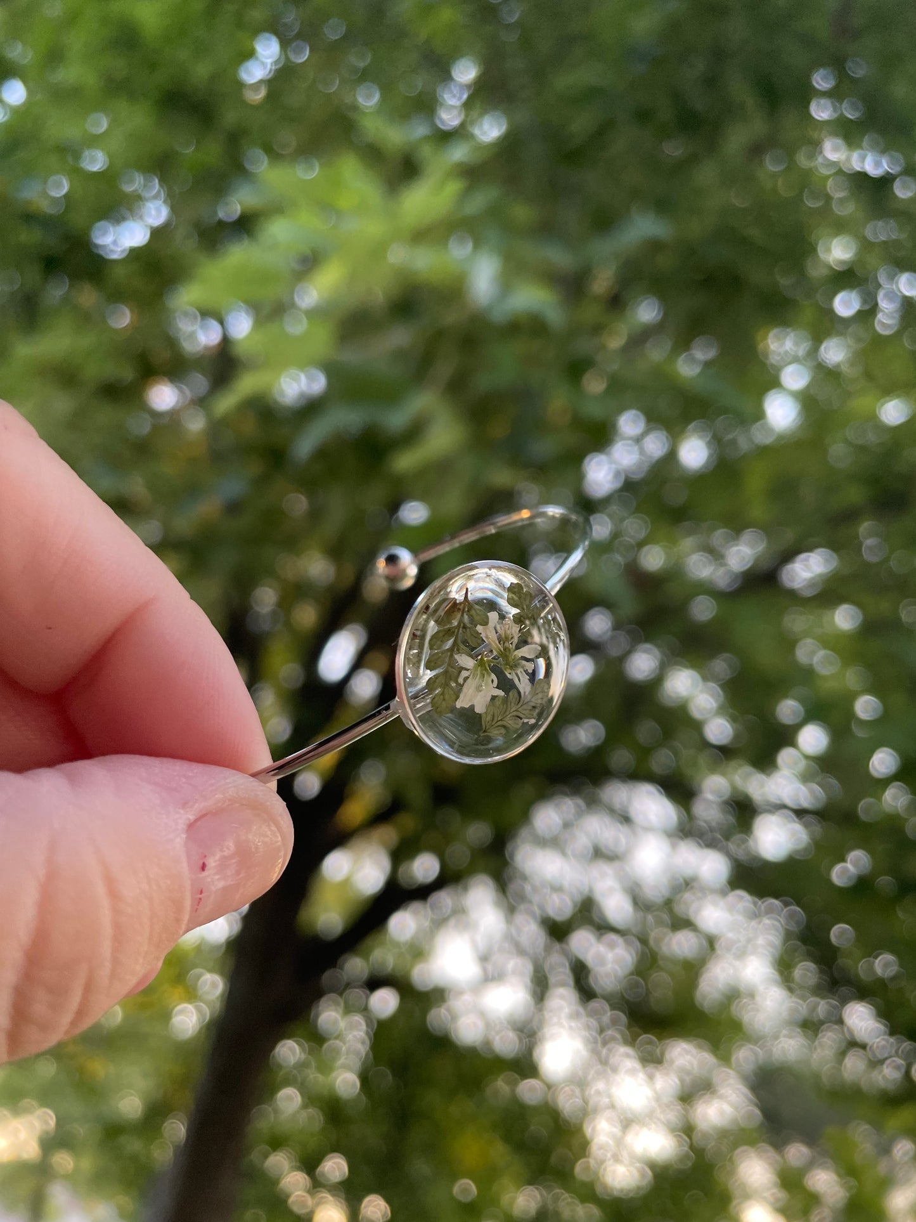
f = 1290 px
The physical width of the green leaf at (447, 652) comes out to 5 millimetres.
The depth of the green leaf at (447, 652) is 131 millimetres.
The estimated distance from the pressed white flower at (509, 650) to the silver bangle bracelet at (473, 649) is 4 millimetres.
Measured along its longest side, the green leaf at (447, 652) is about 13 millimetres.
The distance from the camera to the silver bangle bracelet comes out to 130 millimetres.
